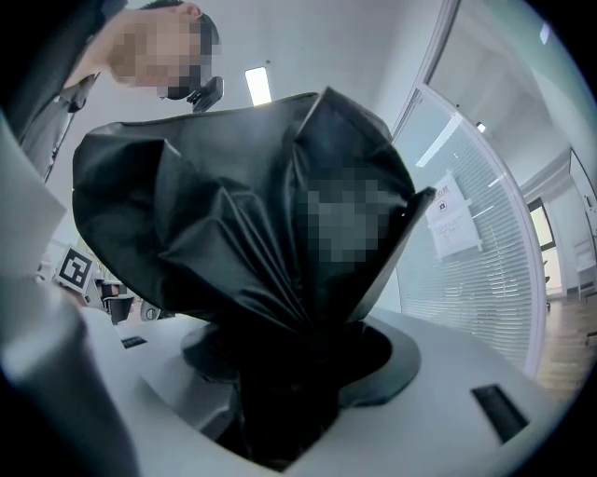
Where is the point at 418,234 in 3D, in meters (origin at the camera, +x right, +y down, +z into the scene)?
(0.907, -0.019, 0.898)

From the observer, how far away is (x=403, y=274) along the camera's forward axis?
1.087 m

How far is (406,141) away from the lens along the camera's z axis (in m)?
0.857

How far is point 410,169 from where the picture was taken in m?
0.899

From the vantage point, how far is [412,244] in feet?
3.177

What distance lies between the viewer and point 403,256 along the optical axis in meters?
1.089

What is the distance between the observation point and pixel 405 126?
816 mm

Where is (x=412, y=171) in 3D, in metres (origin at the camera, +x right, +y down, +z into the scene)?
(0.899, -0.519, 0.892)

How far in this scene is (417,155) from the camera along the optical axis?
79.0 cm

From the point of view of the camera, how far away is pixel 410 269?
99.0 cm
